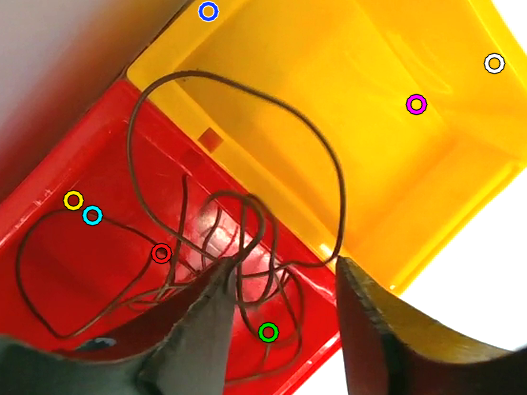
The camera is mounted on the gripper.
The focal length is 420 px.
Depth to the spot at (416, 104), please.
It's roughly 23.5 centimetres from the lens.
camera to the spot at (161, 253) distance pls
23.3 centimetres or so.
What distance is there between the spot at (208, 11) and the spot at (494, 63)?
Looks like 11.8 centimetres.
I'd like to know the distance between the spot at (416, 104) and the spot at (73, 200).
About 19.4 centimetres apart.
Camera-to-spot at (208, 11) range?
14.0 centimetres.
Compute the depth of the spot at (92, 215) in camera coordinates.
Maybe 22.0 centimetres.
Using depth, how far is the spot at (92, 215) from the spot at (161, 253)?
They're about 4.1 centimetres apart.
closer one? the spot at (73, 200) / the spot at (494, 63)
The spot at (494, 63) is closer.
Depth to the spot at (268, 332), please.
The depth is 24.9 centimetres.
